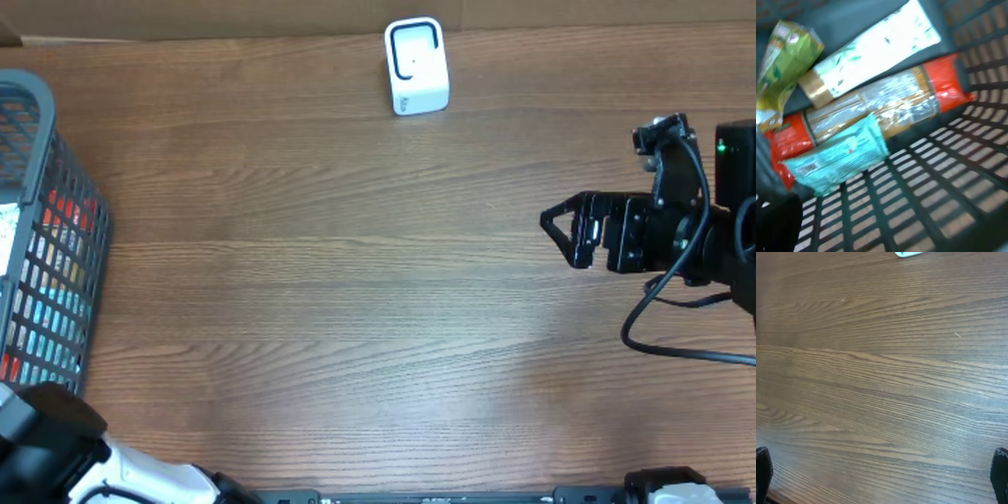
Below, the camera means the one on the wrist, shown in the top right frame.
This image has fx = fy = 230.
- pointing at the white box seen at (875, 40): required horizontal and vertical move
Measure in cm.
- left by 4.4 cm / up by 3.8 cm
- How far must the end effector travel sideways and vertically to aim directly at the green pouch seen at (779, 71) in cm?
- left by 15.0 cm / up by 1.0 cm
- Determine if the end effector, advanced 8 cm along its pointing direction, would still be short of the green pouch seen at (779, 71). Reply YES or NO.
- YES
